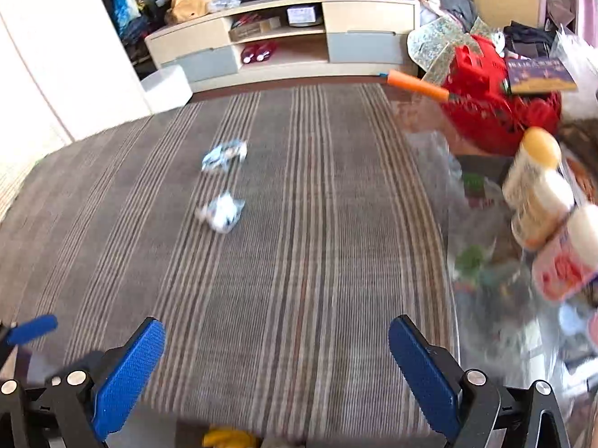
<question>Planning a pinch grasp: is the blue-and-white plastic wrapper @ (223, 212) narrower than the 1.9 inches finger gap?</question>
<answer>Yes.</answer>
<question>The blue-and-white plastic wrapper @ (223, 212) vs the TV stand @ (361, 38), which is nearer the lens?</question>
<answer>The blue-and-white plastic wrapper.</answer>
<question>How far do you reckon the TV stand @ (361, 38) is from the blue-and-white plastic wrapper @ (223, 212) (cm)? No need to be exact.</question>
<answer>About 137 centimetres.</answer>
